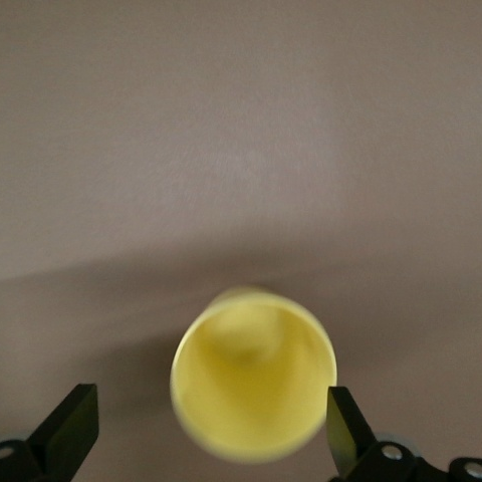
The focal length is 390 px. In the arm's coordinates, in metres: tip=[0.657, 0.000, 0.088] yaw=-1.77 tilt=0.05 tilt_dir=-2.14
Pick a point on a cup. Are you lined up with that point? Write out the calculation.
Cup: pixel (253, 374)
Where the gripper would land: (217, 325)
Gap right in the image ≈ 0.023 m
Gap up in the image ≈ -0.032 m
Image right, in the arm's axes = (cos(yaw), sin(yaw)) = (cos(-1.77), sin(-1.77)) = (-0.198, -0.980)
Image up, in the arm's axes = (-sin(yaw), cos(yaw)) = (0.980, -0.198)
Move = gap right × image right + gap up × image up = 0.023 × (-0.198, -0.980) + (-0.032) × (0.980, -0.198) = (-0.036, -0.016) m
New position = tip + move = (0.657, 0.000) + (-0.036, -0.016) = (0.621, -0.016) m
Distance to move = √((-0.036)² + (-0.016)²) = 0.039 m
Lined up (within 0.02 m)? 0.039 ≥ 0.02, so no
